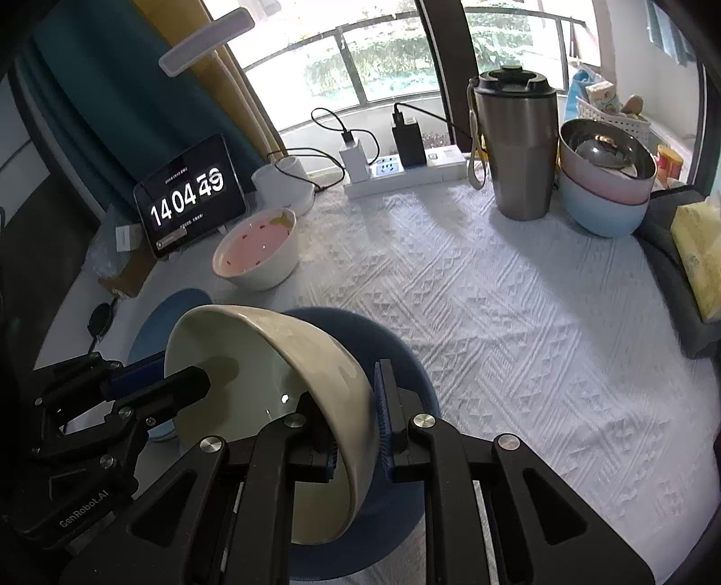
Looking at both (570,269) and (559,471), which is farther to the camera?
(570,269)

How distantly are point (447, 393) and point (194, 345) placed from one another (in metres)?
0.176

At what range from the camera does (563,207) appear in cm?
26.3

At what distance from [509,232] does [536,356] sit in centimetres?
14.9

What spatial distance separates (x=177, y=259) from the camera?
476 millimetres

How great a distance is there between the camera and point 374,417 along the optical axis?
0.099m

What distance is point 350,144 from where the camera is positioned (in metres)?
0.356

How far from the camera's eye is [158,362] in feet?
0.391

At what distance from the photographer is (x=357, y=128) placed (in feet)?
5.520

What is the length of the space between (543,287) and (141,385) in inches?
12.41

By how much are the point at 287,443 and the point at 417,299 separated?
20.9cm

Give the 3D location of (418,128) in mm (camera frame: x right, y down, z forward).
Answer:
(84, -227, 324)

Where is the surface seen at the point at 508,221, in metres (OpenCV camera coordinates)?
(0.177, -0.084, 0.281)

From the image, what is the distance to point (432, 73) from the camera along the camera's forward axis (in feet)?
4.495

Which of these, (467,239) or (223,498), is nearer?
(223,498)

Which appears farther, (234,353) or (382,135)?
(382,135)

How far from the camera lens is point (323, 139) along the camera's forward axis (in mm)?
1752

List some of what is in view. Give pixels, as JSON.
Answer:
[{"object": "blue bowl", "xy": [397, 360]}, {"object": "cream bowl", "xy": [280, 360]}]
